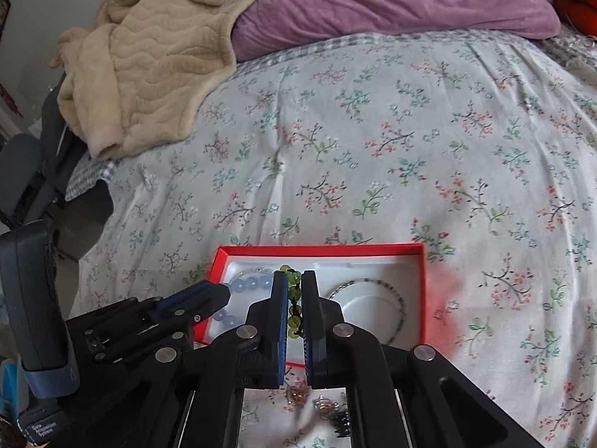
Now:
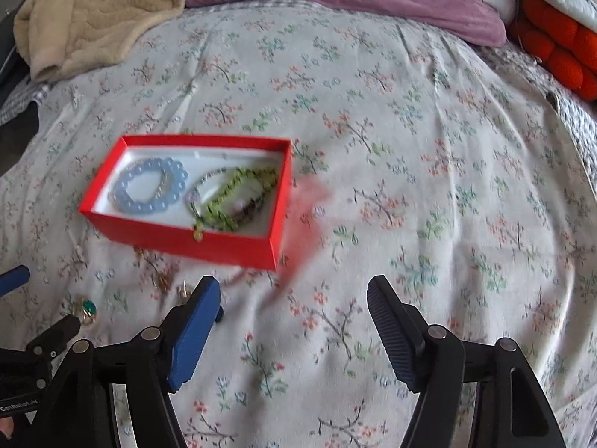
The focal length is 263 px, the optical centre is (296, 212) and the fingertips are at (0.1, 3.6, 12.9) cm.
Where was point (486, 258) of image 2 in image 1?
out of view
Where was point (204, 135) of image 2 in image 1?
[321, 246]
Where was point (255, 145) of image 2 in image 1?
[384, 253]
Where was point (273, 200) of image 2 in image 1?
[414, 318]
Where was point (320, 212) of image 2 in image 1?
[454, 306]
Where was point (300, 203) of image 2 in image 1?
[432, 297]
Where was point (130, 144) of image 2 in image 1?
[232, 254]
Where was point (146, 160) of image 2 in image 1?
[255, 270]
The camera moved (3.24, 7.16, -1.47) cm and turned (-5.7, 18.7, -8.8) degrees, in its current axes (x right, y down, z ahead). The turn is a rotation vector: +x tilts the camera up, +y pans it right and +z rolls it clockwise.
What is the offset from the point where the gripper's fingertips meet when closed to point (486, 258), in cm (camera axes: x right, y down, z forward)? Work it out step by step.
In image 1: out of view, so can't triangulate
Depth by eye ≈ 20.0 cm
Right of the camera ≈ 18.1 cm
Down from the camera ≈ 4.3 cm
From the fingertips = (right, down, depth) − fingertips = (18.1, 4.3, 20.0) − (0.1, 3.6, 12.9) = (18.0, 0.7, 7.1) cm
Would the fingertips close on that exact spot? no
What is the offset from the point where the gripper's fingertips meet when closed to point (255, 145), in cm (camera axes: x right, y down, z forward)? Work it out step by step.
In image 1: (384, 253)
Lens distortion: small
With the camera's turn undone = (384, 253) rotated by (5.7, -18.7, 8.8) degrees = (290, 231)
Disparity in y = 231 − 145 = 86 px
Pixels from centre = 231 − 212 = 19 px
Depth = (focal length × move down − pixels from centre × move ahead) ÷ disparity = (263 × 7.16 − 19 × (-1.47)) ÷ 86 = (1883.08 − (-27.93)) ÷ 86 = 1911.01 ÷ 86 = 22.2 cm
Right of the camera ≈ -3.6 cm
Down from the camera ≈ -5.9 cm
From the fingertips = (right, down, depth) − fingertips = (-3.6, -5.9, 22.2) − (0.1, 3.6, 12.9) = (-3.7, -9.5, 9.3) cm
Would the fingertips close on that exact spot? no
